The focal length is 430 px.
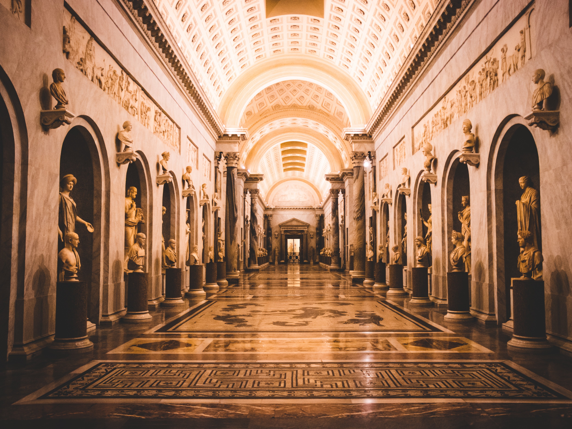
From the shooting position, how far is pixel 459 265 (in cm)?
980

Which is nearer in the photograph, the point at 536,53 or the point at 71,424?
the point at 71,424

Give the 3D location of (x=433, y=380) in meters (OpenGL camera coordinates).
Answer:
(1.70, -1.92, -4.98)

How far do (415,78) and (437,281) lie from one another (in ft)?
21.7

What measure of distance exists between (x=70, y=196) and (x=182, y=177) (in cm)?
663

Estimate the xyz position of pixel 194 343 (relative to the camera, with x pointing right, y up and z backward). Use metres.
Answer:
(-1.51, -2.12, -7.18)

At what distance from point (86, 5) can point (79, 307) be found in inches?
221

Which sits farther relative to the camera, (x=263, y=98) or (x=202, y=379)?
(x=263, y=98)

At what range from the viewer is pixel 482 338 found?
7.39m

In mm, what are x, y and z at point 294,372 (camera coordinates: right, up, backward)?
(112, -1945, -5339)

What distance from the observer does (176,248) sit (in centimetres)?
1439

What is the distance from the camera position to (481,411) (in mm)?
4037

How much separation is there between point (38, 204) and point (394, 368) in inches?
219

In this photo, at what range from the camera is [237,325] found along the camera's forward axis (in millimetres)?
8937

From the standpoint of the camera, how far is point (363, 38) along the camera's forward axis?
17.5 metres

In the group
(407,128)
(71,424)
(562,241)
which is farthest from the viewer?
(407,128)

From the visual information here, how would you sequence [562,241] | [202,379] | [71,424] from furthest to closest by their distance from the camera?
[562,241]
[202,379]
[71,424]

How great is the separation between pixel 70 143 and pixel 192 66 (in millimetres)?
8322

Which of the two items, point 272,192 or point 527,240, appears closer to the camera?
point 527,240

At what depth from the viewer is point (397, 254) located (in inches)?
596

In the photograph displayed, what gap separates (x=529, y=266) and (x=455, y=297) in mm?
2877

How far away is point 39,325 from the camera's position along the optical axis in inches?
258

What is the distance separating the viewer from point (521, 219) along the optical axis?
23.1 feet
